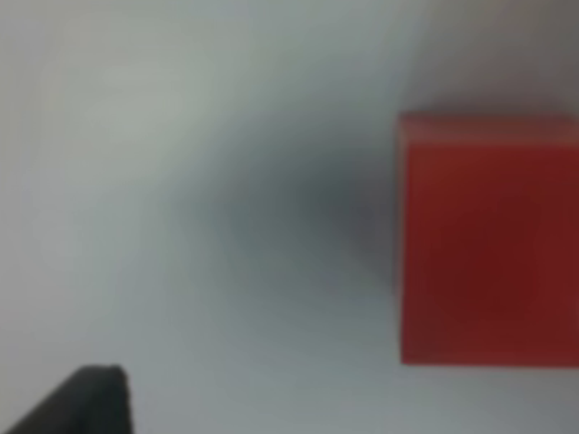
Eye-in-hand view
<question>whats closer to the camera pixel (305, 301) or pixel (71, 391)</question>
<answer>pixel (71, 391)</answer>
<question>How far away does pixel (398, 144) sit from the point where this was shot in m? Round it. Number only.</question>
<answer>0.17</answer>
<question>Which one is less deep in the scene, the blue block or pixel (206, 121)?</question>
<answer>not in this picture</answer>
